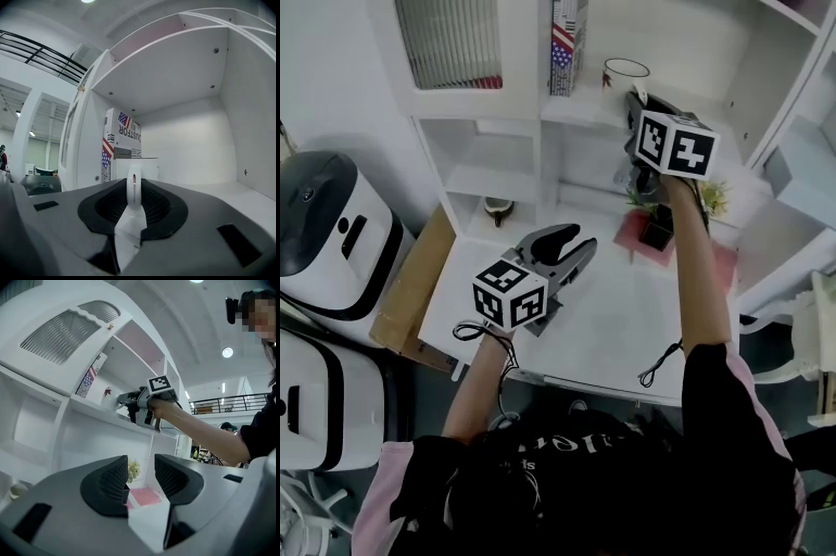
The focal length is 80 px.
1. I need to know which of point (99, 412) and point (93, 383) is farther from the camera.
Point (93, 383).
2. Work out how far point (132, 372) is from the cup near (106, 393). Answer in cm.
Roughly 27.4 cm.
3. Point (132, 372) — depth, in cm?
Roughly 47.2 cm.
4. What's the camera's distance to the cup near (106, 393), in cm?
Roughly 29.3 cm.
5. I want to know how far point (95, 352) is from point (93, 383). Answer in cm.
Roughly 26.1 cm.
